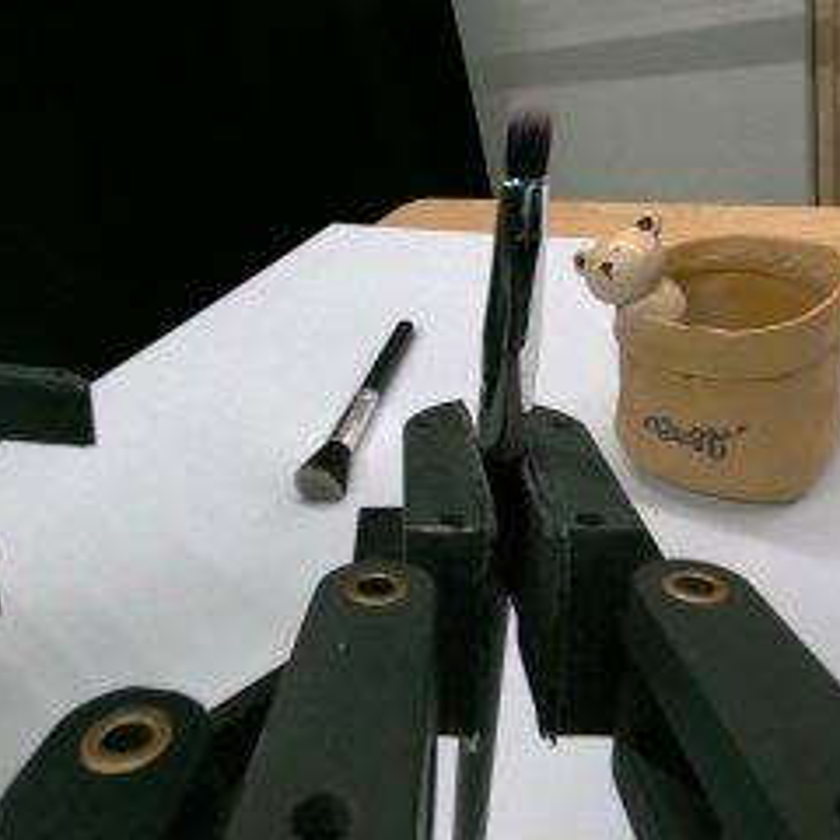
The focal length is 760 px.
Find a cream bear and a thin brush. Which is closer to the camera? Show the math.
Cream bear: pixel (621, 264), depth ≈ 25.1 cm
Thin brush: pixel (512, 306), depth ≈ 9.0 cm
Depths: 9.0 < 25.1
Answer: thin brush
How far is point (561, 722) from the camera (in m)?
0.082
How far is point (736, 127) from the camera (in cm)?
140.5
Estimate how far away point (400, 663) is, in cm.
6.1
